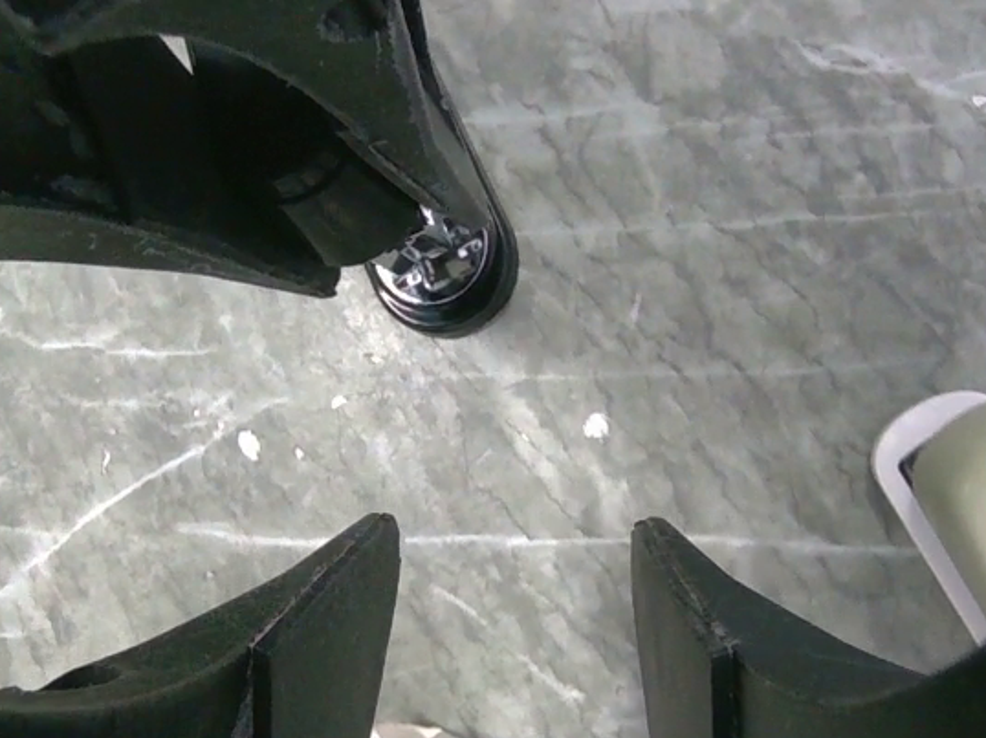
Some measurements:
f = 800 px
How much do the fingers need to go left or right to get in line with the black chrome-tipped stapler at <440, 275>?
1.9 centimetres to the left

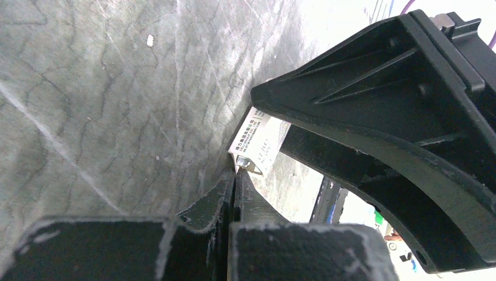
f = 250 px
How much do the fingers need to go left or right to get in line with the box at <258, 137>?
1.2 centimetres to the right

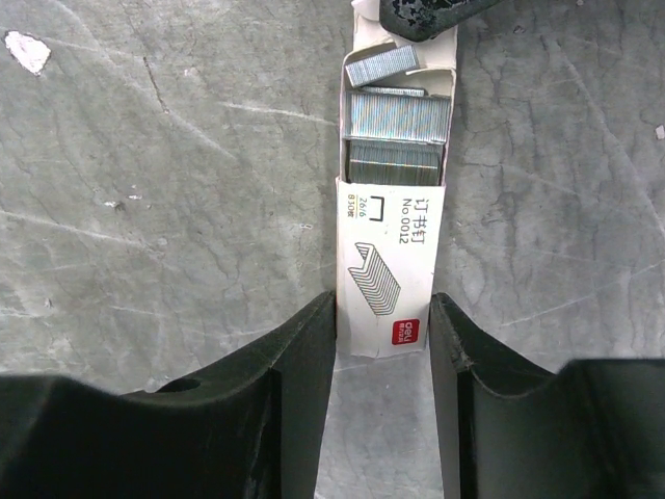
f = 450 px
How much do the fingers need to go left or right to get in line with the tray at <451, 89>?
1.9 centimetres to the right

